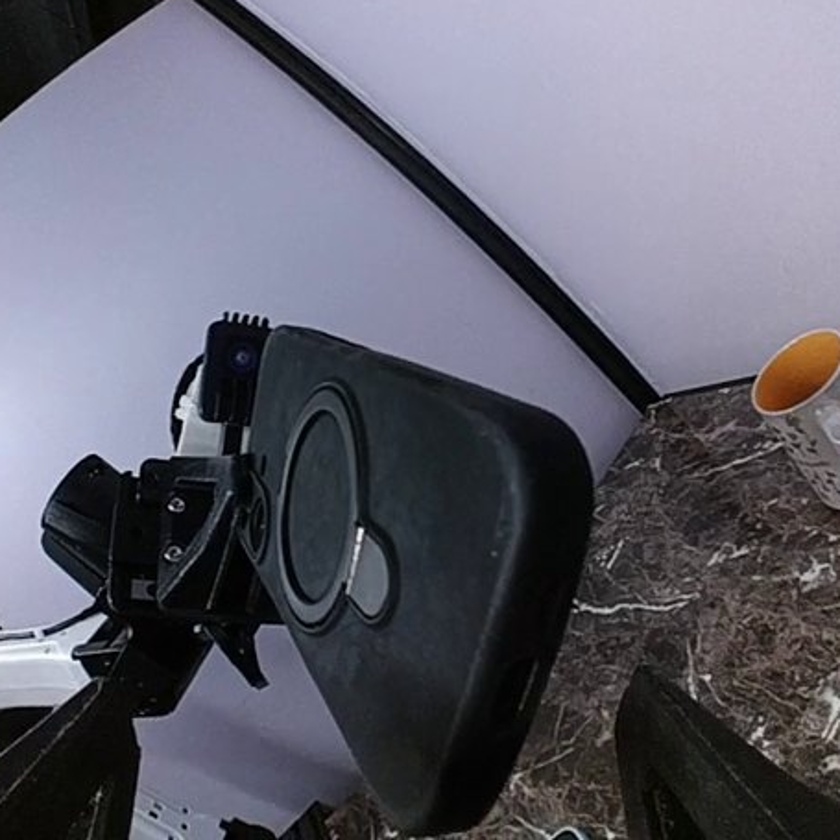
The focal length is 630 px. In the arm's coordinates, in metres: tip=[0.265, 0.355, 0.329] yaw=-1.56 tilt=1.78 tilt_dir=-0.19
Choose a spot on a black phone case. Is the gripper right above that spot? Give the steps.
Black phone case: at (420, 525)
Where the gripper would land: (386, 725)
Gap right in the picture: about 0.027 m
Gap up in the picture: about 0.009 m
Picture right, in the arm's axes = (cos(yaw), sin(yaw)) = (cos(-1.56), sin(-1.56)) = (0.011, -1.000)
Picture up, in the arm's axes = (-sin(yaw), cos(yaw)) = (1.000, 0.011)
Move = gap right * picture right + gap up * picture up = 0.027 * (0.011, -1.000) + 0.009 * (1.000, 0.011) = (0.009, -0.027) m
Target = tip + move = (0.265, 0.355) + (0.009, -0.027) = (0.274, 0.328) m
Distance to move = sqrt(0.009^2 + (-0.027)^2) = 0.028 m
Lined up (within 0.02 m)? 0.028 >= 0.02, so no
